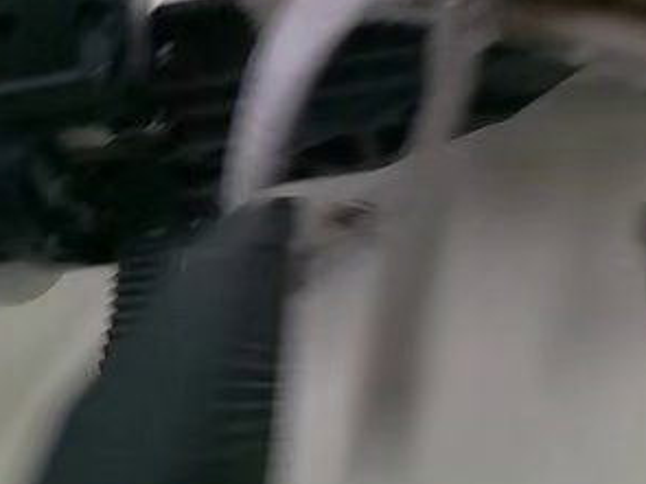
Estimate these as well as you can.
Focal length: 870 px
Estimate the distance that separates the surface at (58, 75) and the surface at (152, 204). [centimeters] Measured in 3D, the distance from the surface at (58, 75) to the surface at (152, 204) is 3.2cm.
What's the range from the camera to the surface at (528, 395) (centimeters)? The camera's distance to the surface at (528, 395) comes out to 17.1cm.
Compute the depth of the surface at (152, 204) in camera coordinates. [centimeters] Along the camera's viewing axis, the surface at (152, 204) is 16.0cm out.
